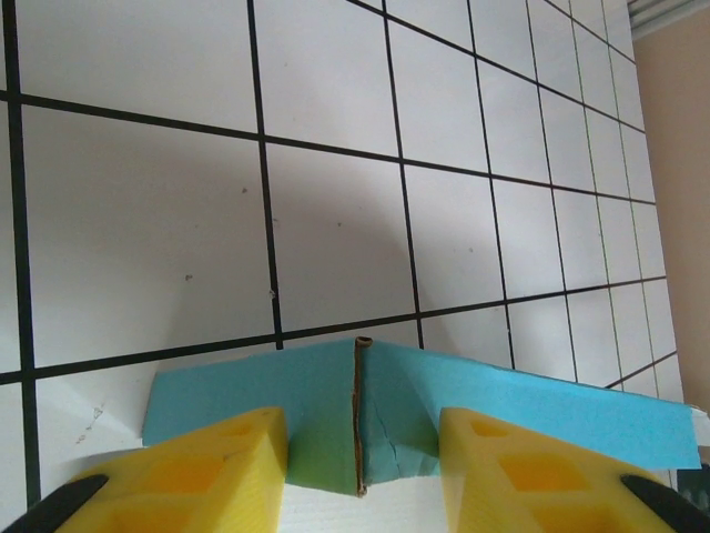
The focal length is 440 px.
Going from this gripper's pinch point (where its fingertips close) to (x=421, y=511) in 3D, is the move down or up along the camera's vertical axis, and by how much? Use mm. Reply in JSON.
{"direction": "down", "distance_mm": 110}

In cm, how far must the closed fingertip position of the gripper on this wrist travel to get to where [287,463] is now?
1.7

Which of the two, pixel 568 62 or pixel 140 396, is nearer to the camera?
pixel 140 396

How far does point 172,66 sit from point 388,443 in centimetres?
18.9

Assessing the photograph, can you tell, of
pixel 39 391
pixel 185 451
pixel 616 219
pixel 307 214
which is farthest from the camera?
pixel 616 219

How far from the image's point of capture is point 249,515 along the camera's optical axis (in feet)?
0.22

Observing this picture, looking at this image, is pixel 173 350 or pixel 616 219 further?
pixel 616 219

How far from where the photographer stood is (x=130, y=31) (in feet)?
0.61

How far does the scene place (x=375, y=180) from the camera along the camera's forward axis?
0.878ft

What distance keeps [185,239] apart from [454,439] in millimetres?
152

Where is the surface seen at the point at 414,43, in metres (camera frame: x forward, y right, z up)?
(0.305, 0.043, 0.157)

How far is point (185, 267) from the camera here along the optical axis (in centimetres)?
19.0

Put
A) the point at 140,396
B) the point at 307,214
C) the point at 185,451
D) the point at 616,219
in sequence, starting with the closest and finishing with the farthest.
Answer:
the point at 185,451 < the point at 140,396 < the point at 307,214 < the point at 616,219

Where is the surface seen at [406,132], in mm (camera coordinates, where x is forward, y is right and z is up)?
(290, 35, 90)

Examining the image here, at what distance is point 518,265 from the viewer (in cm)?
35.7

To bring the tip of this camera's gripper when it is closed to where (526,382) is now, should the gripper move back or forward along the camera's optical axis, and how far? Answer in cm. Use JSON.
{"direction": "forward", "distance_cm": 2.6}

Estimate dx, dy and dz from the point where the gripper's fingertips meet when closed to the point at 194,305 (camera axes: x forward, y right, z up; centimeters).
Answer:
(9.7, -7.0, 1.8)

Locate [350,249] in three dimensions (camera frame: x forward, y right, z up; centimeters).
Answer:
(24.9, -0.2, 1.1)

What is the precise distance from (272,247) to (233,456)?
15.6cm

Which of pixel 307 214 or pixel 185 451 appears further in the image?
pixel 307 214

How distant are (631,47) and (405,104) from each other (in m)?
0.51

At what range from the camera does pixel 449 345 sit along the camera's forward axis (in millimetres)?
294

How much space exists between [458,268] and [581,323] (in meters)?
0.19

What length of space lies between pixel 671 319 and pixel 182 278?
0.67 m

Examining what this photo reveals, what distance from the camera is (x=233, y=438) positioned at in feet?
0.25

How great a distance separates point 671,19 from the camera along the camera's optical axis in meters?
0.60

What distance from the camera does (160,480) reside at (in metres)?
0.07
